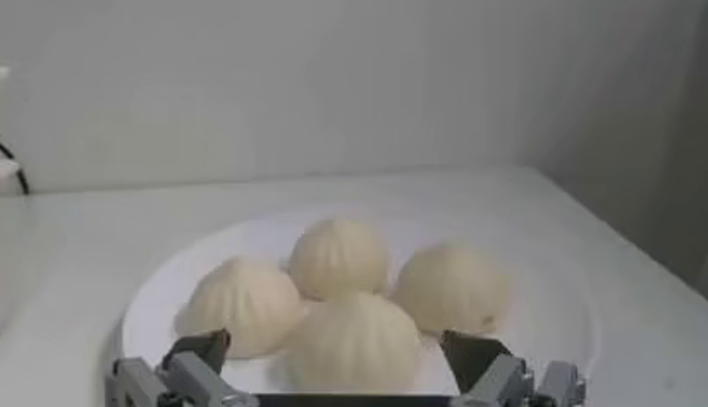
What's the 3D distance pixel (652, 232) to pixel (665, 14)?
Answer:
approx. 30.0 centimetres
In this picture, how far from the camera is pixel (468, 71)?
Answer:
approx. 70.6 centimetres
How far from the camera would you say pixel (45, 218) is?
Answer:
approx. 59.8 centimetres
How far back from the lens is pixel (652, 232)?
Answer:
approx. 84.2 centimetres
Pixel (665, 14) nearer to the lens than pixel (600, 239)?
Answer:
no
